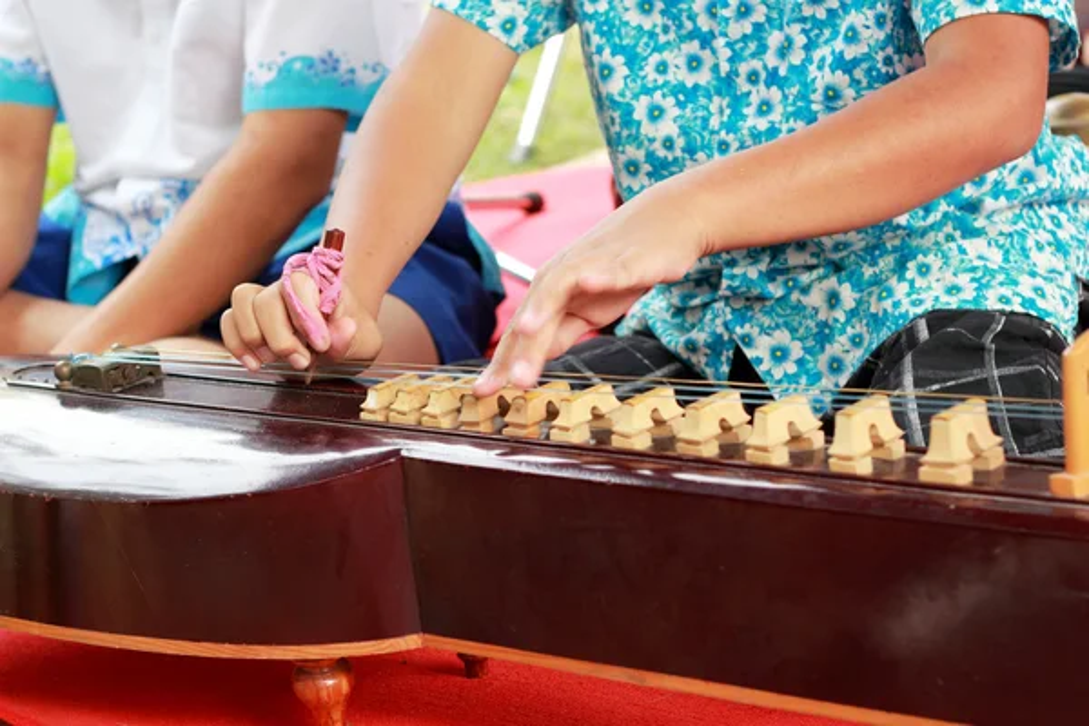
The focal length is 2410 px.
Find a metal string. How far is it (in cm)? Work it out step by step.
Position in the image: (567, 378)
Opposite edges: (73, 356), (1060, 407)
Size in pixels = √((1060 - 73)² + (407 - 356)²) = 988 px
Real size ≈ 61.6 cm
Depth = focal length · real size / size in pixels = 2410 · 61.6 / 988 = 150.3 cm
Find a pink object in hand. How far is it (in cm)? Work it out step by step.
Position in the image: (322, 278)
Opposite edges: (304, 333), (331, 231)
Size in pixels = √((331 - 304)² + (333 - 231)²) = 106 px
Real size ≈ 6.3 cm
Depth = focal length · real size / size in pixels = 2410 · 6.3 / 106 = 143.2 cm
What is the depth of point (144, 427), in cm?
143.0
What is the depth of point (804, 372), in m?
1.557
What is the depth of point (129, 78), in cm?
205.4
